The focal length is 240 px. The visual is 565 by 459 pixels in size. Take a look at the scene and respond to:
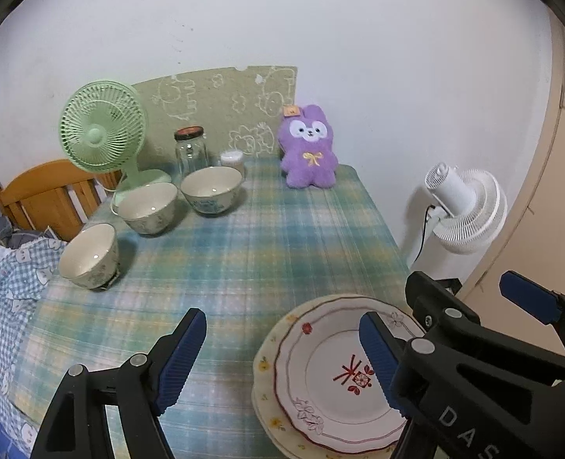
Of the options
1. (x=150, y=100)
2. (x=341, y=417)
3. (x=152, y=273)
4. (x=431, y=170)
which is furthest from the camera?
(x=431, y=170)

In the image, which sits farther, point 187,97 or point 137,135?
point 187,97

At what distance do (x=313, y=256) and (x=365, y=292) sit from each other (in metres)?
0.10

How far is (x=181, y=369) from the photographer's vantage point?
0.08 meters

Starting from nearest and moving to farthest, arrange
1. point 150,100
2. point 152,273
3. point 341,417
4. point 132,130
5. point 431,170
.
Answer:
point 341,417
point 152,273
point 132,130
point 150,100
point 431,170

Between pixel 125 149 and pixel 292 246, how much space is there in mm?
395

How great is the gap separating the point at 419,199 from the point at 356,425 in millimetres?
805

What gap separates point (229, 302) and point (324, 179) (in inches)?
14.25

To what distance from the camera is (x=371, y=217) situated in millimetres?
482

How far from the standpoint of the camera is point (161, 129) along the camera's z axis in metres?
0.58

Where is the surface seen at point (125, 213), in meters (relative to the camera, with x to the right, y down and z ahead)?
(-0.299, -0.036, 0.389)

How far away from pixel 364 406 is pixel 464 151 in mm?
863

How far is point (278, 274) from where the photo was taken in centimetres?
36.3

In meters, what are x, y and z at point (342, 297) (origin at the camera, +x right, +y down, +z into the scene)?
(0.072, 0.081, 0.272)

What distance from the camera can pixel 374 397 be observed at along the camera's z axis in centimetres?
19.5

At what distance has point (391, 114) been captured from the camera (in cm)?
58.6

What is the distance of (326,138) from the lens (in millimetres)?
544

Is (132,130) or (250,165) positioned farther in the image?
(250,165)

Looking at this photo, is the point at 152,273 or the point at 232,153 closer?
the point at 152,273

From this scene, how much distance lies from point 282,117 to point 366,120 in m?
0.24

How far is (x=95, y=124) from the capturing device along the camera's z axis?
325 mm

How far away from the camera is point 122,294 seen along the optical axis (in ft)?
1.03

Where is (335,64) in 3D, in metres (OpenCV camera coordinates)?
(0.135, -0.428, 0.502)
